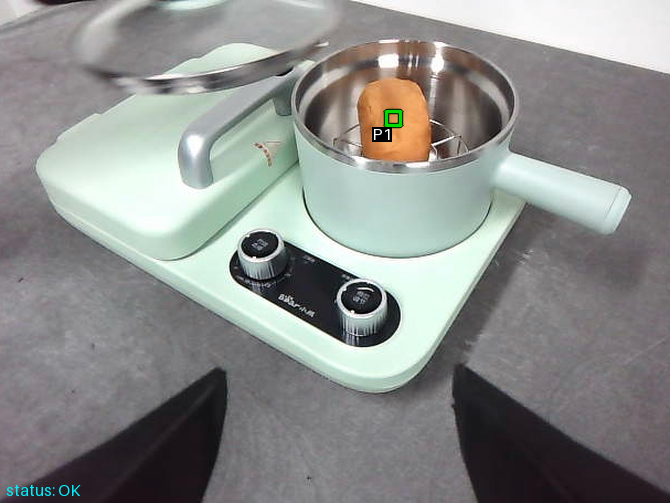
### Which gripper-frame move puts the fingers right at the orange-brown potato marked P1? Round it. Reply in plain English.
The three-part move needed to put the fingertips on the orange-brown potato marked P1 is 1 inch right, 2 inches up and 10 inches forward.

